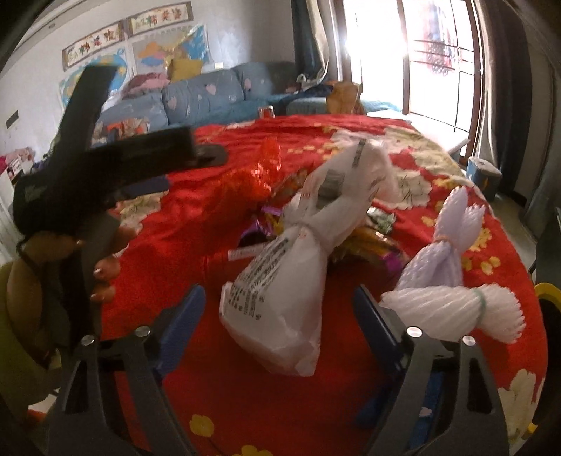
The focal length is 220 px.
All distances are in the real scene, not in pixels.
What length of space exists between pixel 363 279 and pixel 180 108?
249.7 centimetres

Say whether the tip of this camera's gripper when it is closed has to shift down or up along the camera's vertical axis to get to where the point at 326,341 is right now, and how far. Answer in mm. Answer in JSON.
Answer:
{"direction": "down", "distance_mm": 29}

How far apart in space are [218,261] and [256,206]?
90mm

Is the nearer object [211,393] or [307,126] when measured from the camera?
[211,393]

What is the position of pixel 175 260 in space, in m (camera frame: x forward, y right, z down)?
(0.184, -0.096, 0.027)

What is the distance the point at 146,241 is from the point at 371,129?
480mm

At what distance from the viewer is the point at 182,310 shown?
7.9cm

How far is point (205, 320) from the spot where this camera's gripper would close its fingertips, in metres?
0.059

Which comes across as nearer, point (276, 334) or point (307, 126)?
point (276, 334)

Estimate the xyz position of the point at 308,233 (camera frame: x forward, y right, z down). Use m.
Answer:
(0.123, 0.017, 0.001)

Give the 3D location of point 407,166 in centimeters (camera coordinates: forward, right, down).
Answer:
(25.6, 18.2, -9.1)

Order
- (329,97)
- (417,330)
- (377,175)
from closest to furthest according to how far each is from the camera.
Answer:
(417,330) < (377,175) < (329,97)

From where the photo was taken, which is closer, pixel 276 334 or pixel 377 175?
pixel 276 334

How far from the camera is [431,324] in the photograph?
0.069 meters

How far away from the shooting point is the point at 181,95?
1.852 metres

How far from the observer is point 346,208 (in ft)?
0.433

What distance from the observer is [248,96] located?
7.389 feet

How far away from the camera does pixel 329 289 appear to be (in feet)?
0.473

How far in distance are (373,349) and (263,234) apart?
0.394 feet

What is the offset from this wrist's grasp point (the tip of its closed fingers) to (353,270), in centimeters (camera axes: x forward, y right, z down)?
(2.4, 5.5, -0.7)

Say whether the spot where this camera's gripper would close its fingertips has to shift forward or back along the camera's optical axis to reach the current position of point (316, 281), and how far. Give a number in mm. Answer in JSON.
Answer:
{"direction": "back", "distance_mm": 20}

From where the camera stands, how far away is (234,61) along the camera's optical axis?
2.200m

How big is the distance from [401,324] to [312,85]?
2.613m

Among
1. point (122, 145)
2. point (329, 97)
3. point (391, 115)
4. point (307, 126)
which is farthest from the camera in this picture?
point (391, 115)

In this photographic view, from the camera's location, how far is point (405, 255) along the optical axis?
132 millimetres

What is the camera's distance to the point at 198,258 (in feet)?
0.596

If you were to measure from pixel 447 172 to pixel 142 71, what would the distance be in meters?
2.959
